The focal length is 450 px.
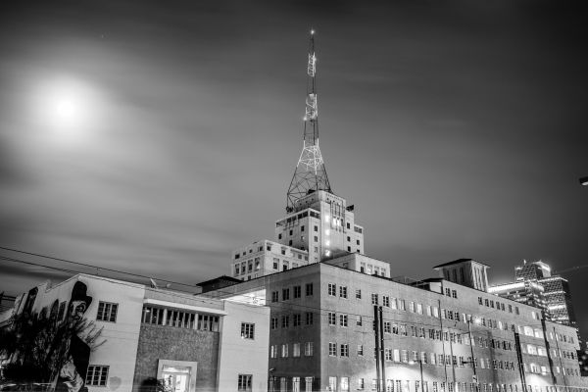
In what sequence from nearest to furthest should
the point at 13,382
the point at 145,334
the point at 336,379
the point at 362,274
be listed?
the point at 13,382
the point at 145,334
the point at 336,379
the point at 362,274

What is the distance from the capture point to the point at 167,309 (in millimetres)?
43438

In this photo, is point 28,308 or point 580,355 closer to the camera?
point 580,355

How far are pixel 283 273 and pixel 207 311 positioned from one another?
23.5 m

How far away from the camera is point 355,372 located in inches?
2335

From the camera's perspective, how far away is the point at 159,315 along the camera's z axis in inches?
1689

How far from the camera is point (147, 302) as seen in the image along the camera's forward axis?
41.3m

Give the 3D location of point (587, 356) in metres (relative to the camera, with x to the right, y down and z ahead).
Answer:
(23.39, 12.77, 35.91)

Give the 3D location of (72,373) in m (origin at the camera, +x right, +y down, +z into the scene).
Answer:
(-17.42, 13.96, 35.38)

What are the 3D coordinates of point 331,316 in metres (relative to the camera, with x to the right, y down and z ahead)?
(5.04, 16.05, 60.25)

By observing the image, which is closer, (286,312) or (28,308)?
(28,308)

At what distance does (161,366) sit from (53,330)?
31.6 feet

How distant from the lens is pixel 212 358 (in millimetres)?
44906

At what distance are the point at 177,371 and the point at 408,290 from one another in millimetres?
43093

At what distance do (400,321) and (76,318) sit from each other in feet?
157

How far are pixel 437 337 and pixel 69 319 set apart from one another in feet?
191

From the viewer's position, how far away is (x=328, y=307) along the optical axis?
198 feet

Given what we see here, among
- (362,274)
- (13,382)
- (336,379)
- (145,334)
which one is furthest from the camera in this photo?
(362,274)

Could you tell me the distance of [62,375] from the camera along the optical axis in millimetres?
35031

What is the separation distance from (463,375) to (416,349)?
13.8 metres

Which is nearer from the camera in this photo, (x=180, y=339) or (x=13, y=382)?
(x=13, y=382)

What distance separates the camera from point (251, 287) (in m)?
72.7

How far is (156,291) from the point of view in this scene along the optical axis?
140ft
